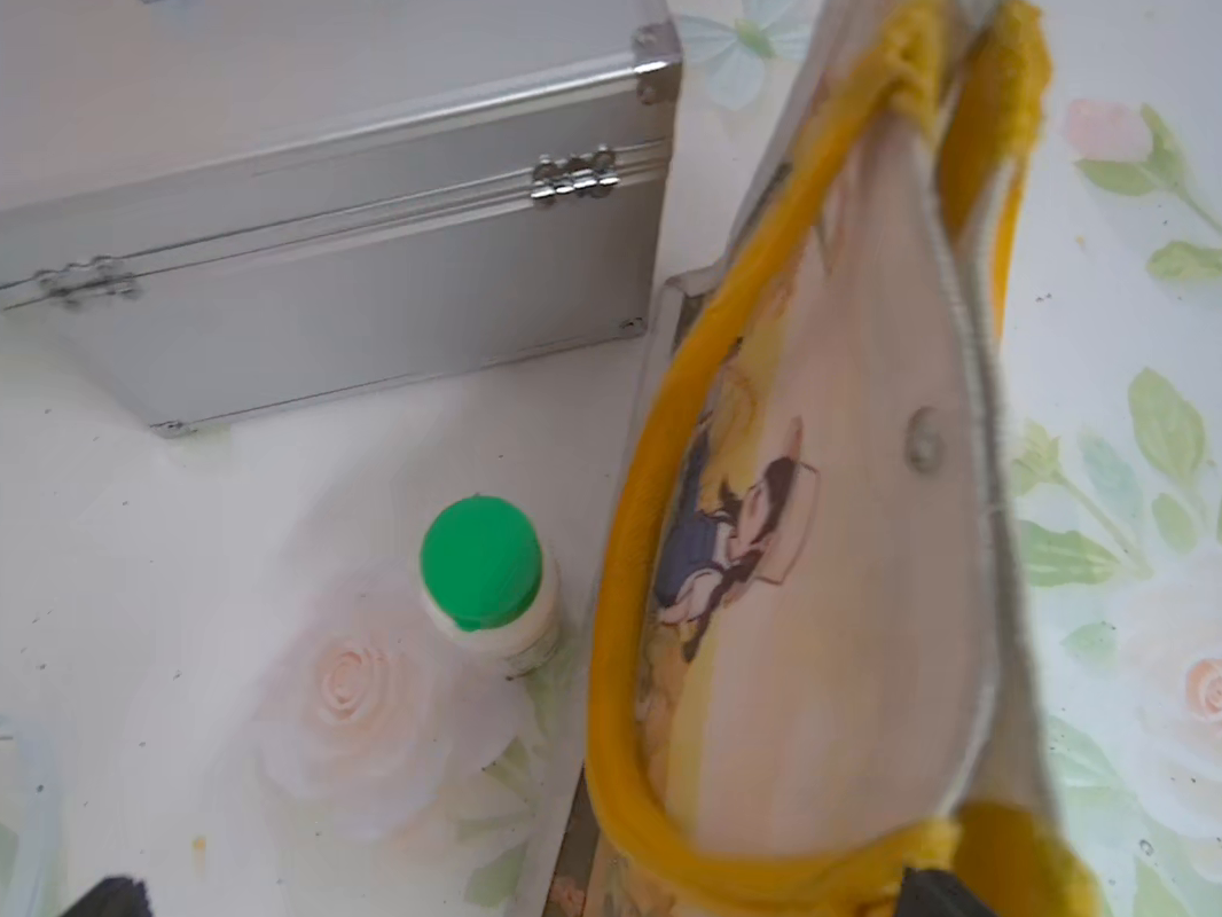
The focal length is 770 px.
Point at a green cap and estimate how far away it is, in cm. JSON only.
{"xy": [480, 564], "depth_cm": 25.1}
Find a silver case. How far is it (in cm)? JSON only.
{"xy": [228, 182], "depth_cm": 25.4}
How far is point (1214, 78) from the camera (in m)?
0.410
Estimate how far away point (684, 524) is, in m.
0.221
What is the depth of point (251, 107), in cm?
25.3
